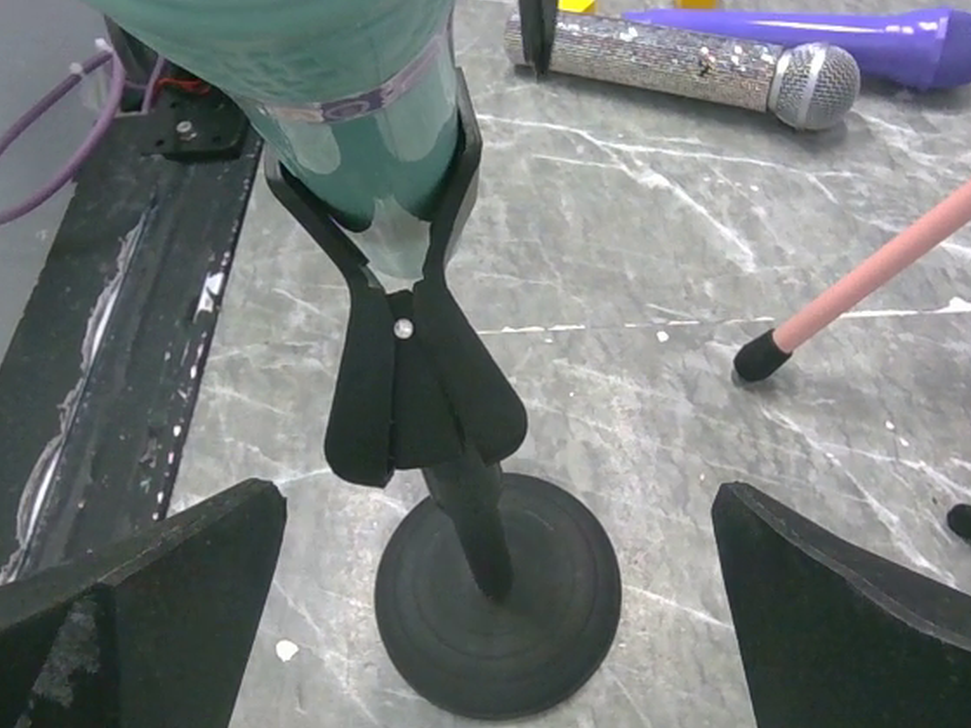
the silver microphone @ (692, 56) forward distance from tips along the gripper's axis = 39.4 cm
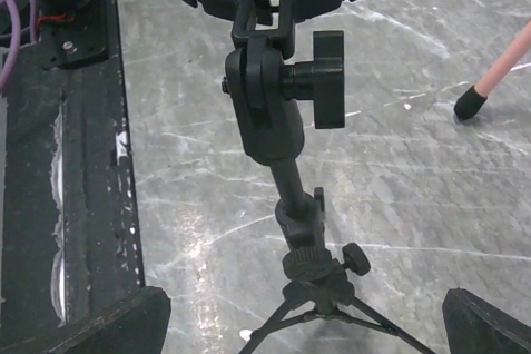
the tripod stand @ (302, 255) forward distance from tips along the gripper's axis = 5.6 cm
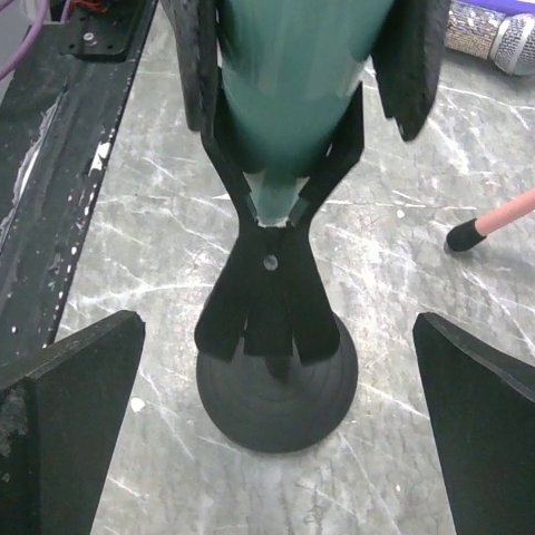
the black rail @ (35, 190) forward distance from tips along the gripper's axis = 23.4 cm
